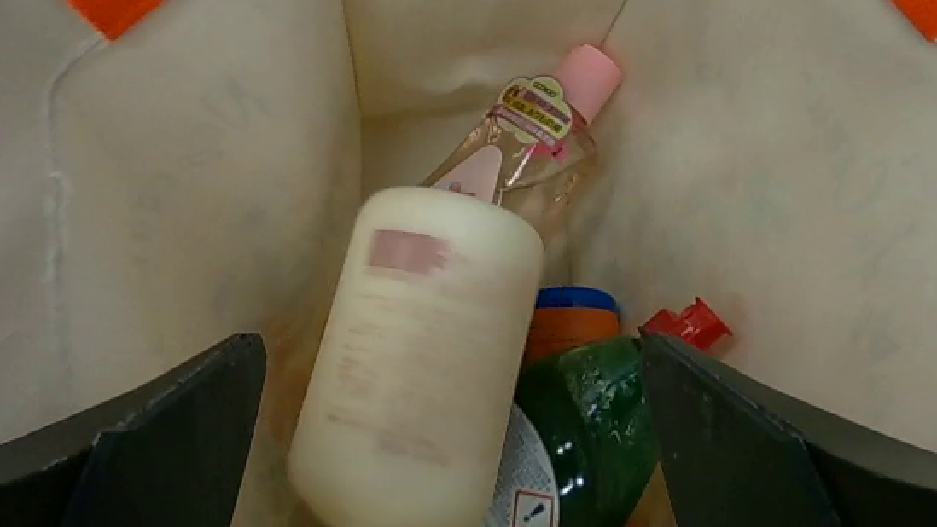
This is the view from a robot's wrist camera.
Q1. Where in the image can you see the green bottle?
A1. (579,468)

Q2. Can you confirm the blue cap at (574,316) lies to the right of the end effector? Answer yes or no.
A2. Yes.

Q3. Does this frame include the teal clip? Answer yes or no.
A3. No.

